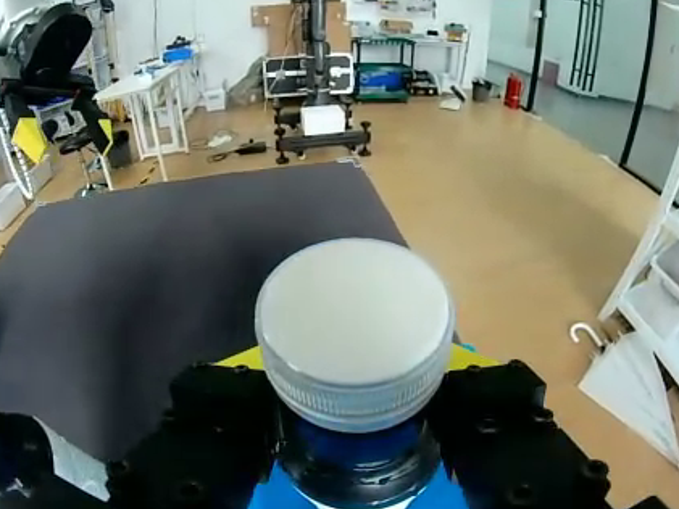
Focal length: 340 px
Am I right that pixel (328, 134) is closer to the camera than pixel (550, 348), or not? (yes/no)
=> no
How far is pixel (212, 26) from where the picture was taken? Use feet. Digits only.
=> 10.1
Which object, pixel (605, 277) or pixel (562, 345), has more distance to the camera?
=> pixel (605, 277)
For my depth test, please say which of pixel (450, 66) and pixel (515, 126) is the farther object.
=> pixel (450, 66)
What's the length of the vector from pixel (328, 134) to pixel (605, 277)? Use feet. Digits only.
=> 6.4
